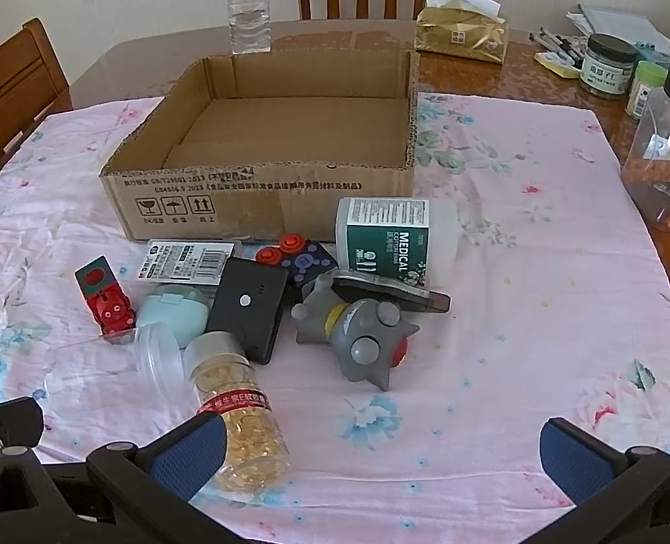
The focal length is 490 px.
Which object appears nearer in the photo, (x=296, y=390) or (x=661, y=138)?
(x=296, y=390)

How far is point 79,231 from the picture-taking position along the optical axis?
1.402 feet

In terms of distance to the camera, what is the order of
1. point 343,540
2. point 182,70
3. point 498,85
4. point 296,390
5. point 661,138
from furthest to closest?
point 182,70, point 498,85, point 661,138, point 296,390, point 343,540

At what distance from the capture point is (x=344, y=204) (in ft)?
1.100

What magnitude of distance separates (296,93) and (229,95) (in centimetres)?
8.3

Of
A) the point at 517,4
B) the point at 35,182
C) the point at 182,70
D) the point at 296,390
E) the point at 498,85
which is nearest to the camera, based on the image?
the point at 296,390

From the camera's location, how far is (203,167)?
0.347 m

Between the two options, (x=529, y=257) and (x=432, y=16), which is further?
(x=432, y=16)

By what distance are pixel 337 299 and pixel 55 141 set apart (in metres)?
0.496

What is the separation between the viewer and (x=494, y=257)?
37.4 centimetres

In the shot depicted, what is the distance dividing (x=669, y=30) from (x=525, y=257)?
147.8cm

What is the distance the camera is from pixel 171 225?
392 millimetres

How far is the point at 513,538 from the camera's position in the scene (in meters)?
0.230

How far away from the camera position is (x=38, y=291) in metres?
0.382

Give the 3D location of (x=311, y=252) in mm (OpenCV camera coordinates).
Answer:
(-17, -14, 352)

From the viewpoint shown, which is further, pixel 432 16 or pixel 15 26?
pixel 15 26

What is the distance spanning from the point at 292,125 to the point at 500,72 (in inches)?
12.50

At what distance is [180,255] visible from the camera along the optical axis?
0.386m

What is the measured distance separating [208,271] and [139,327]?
0.070 metres

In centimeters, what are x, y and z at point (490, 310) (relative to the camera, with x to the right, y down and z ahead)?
(11.2, 2.7, 34.0)

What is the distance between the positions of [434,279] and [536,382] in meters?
0.103

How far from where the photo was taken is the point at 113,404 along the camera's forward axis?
1.007ft

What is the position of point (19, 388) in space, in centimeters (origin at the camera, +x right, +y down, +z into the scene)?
(-25.0, 8.5, 31.6)
